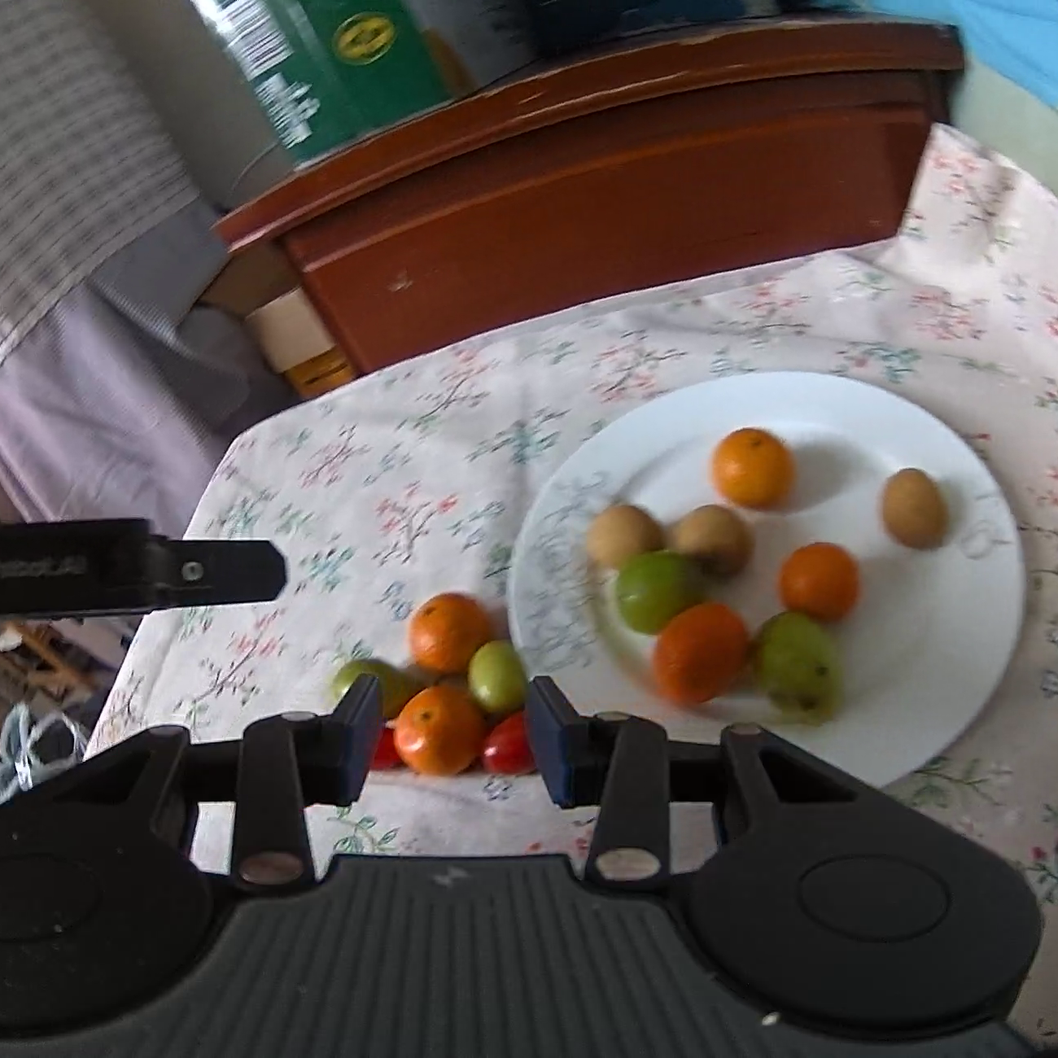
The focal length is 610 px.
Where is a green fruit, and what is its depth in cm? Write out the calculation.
Position in the image: (657, 585)
Edges: (619, 614), (692, 561)
Apparent size = sqrt((692 - 619)^2 + (614 - 561)^2) = 90 px
Real size: about 3.1 cm
Depth = focal length * real size / apparent size = 610 * 3.1 / 90 = 21.0 cm
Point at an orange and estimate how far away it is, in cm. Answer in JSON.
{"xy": [752, 468], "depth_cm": 21.3}
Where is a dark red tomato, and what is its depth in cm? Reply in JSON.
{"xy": [508, 754], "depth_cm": 19.6}
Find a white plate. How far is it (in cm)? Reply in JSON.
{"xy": [929, 637], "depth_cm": 15.4}
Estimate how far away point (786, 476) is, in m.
0.208
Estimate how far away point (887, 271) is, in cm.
26.8
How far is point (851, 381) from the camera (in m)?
0.228
